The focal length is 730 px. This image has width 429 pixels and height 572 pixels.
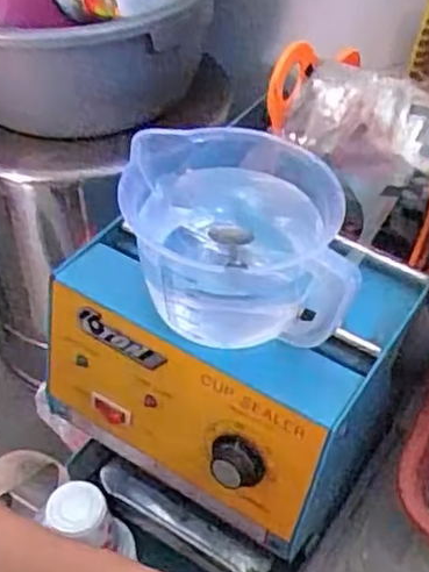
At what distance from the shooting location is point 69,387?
50.4cm

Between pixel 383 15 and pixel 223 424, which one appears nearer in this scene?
pixel 223 424

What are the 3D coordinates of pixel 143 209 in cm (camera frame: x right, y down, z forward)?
(-4.0, -4.3, 42.1)

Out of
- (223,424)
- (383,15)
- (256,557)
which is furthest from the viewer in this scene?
(383,15)

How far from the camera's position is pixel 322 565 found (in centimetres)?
49.4

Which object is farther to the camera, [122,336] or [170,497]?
[170,497]

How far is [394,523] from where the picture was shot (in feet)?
1.618

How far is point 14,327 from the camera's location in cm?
89.5

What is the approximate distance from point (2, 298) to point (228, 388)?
543 millimetres

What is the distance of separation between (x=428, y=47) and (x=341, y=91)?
0.201 m

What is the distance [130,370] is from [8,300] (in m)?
0.466

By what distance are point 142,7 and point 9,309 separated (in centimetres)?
41.9

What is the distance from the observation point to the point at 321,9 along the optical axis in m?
0.911

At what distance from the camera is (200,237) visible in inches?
17.31

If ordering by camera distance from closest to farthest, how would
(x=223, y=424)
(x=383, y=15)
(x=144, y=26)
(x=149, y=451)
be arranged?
(x=223, y=424), (x=149, y=451), (x=144, y=26), (x=383, y=15)

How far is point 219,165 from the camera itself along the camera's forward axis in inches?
17.55

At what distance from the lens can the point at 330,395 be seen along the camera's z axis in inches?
15.86

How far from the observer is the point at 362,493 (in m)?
0.506

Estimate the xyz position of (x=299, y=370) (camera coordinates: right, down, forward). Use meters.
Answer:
(0.049, 0.049, 0.420)

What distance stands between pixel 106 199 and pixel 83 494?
0.306 meters

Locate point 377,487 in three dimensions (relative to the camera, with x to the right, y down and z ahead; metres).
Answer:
(0.116, 0.144, 0.506)

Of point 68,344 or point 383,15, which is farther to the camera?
point 383,15

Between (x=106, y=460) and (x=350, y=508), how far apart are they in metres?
0.214
